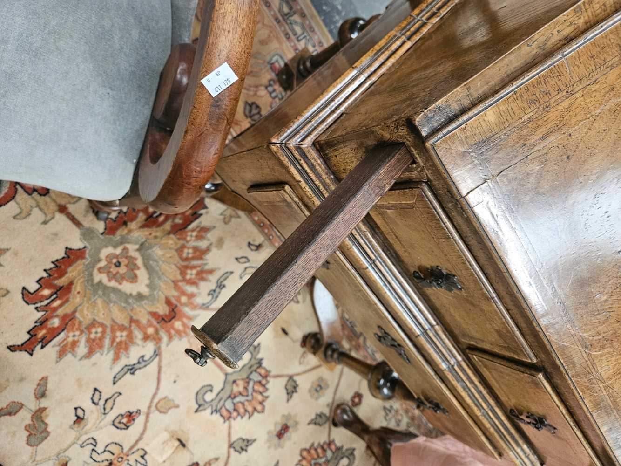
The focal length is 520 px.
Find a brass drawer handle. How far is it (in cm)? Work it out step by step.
Position in the image: (533, 421)
Opposite edges: (509, 412), (556, 430)
Span in pixels = √((556 - 509)² + (430 - 412)²) = 50 px
True span ≈ 7.4 cm
Distance = focal length · true span / span in pixels = 520 · 7.4 / 50 = 77.0 cm
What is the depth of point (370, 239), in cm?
68.2
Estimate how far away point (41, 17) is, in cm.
59.4
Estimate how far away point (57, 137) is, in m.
0.619
